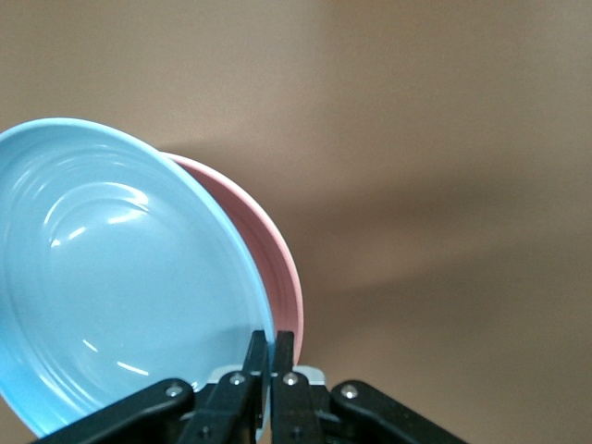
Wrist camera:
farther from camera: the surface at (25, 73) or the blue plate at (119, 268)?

The surface at (25, 73).

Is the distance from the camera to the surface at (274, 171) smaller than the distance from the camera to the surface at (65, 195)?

No.

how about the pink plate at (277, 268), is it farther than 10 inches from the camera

No.

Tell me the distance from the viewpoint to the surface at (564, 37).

About 8.1 inches.

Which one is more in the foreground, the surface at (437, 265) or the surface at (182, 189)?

The surface at (182, 189).

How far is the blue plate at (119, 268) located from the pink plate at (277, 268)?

About 3.3 inches.

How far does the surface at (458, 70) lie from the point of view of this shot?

About 8.4 inches.

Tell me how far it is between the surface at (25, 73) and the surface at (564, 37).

About 13.4 inches.

